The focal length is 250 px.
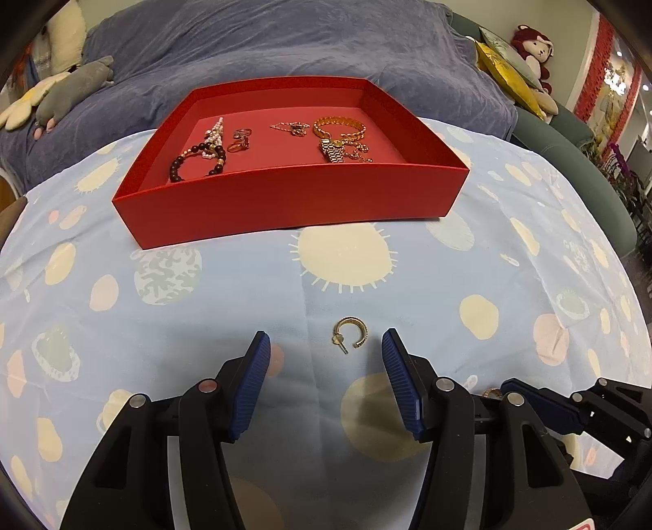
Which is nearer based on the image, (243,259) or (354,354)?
(354,354)

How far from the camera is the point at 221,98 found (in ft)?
0.826

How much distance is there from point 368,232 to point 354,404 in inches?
4.41

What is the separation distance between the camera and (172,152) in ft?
0.635

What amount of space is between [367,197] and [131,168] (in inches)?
6.59

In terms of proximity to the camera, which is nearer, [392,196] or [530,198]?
[392,196]

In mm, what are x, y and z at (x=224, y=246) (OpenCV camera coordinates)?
(-67, -18, 153)

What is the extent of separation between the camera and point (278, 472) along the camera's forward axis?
0.087m

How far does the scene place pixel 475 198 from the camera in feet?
0.706

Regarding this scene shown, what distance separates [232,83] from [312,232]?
0.254m

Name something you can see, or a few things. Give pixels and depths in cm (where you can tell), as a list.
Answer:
- thin chain (291, 128)
- purple-blue blanket (285, 49)
- gold bracelet (340, 126)
- yellow cushion (505, 69)
- red tray (285, 204): 14.8 cm
- light blue cloth (163, 326): 11.9 cm

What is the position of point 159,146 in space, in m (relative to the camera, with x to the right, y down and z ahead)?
(-0.148, -0.112, 0.165)

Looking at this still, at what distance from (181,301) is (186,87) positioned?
2.363 feet

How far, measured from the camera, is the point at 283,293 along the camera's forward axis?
0.141 meters

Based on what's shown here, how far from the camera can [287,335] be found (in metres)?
0.127

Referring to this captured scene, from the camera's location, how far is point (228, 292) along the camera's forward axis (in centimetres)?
13.6

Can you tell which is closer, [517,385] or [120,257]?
[517,385]

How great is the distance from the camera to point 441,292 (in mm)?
153
